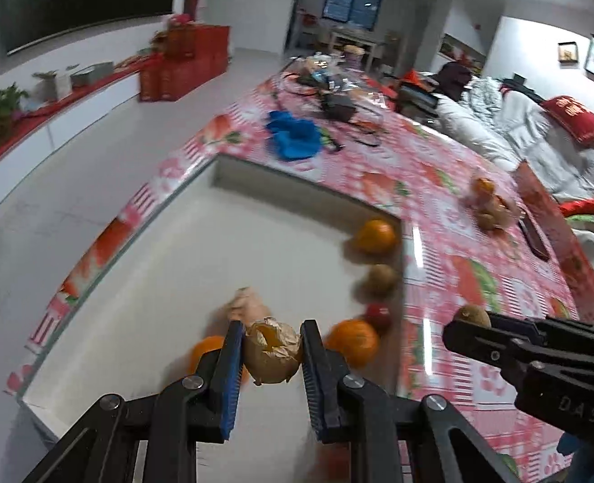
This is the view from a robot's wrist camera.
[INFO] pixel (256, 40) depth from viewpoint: 358.6 cm.
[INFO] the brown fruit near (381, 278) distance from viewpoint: 22.4 cm.
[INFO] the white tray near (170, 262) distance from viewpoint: 20.9 cm.
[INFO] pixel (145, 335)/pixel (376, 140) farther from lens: Pixel (376, 140).
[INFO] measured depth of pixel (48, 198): 87.2 cm.
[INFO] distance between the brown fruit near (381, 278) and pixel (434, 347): 8.2 cm.
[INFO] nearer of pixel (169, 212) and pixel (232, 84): Pixel (169, 212).
